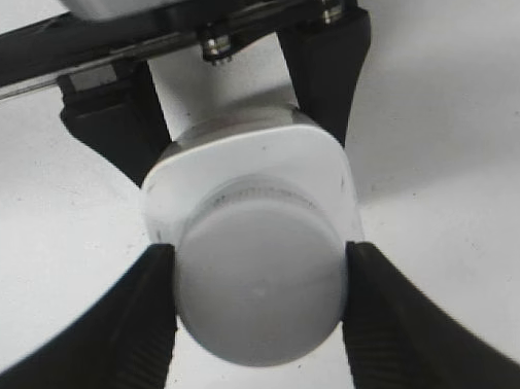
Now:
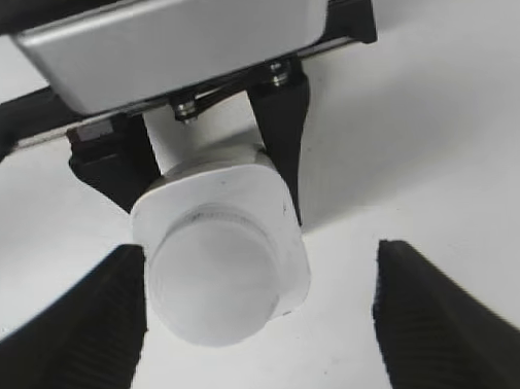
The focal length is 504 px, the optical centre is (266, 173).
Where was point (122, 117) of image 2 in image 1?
[127, 62]
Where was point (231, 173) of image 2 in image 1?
[275, 136]
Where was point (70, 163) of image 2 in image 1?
[62, 115]
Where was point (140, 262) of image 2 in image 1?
on the gripper
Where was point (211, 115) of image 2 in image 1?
[233, 68]
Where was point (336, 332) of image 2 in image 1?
hidden
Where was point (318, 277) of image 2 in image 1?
hidden
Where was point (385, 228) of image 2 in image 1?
[429, 206]
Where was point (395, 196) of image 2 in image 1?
[443, 168]
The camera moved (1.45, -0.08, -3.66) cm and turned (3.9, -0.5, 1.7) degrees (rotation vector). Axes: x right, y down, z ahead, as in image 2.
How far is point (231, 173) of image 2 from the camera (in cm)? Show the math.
Match in image 1: (275, 136)
Lens distortion: small
Without the rotation = (275, 136) rotated by (-3.9, 0.5, -1.7) degrees = (279, 170)
Shift in x = 279 - 231 = 48 px
Pixels from centre = 279 - 266 = 13 px
Depth = (focal length * move right - pixels from centre * move ahead) / shift = (504 * 1.45 - 13 * (-3.66)) / 48 = (730.8 - (-47.58)) / 48 = 778.38 / 48 = 16.2 cm
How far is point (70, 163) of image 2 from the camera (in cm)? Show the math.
Match in image 1: (62, 115)
Lens distortion: small
Without the rotation = (62, 115) rotated by (-3.9, 0.5, -1.7) degrees = (67, 156)
Shift in y = 156 - 163 = -7 px, too small to triangulate
Depth ≈ 18.0 cm
